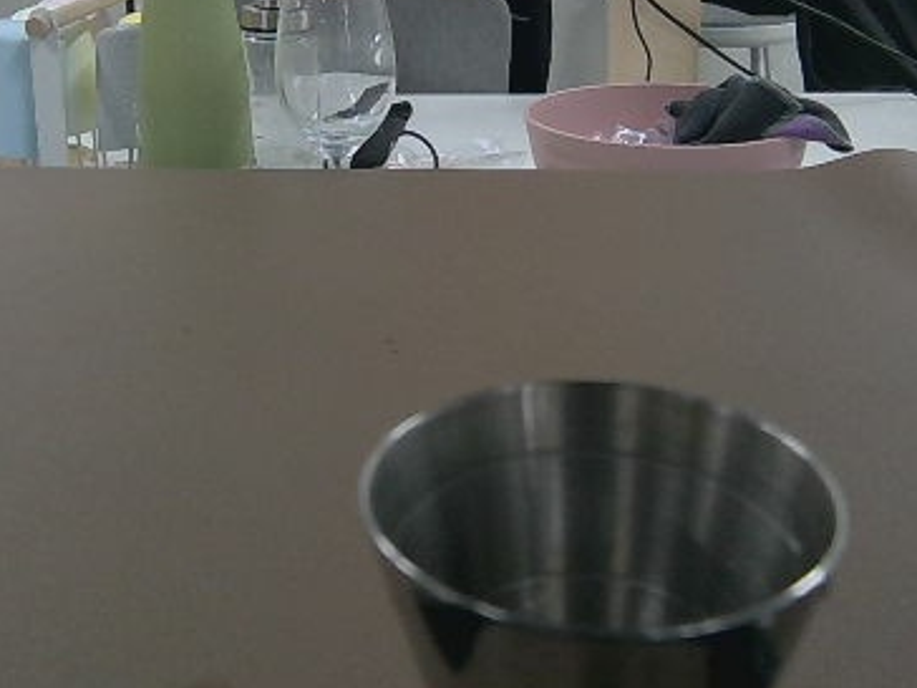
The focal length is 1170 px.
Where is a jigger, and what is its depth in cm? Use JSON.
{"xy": [608, 553], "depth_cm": 14.0}
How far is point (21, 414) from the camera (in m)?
0.384
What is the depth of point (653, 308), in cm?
45.9
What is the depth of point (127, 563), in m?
0.304
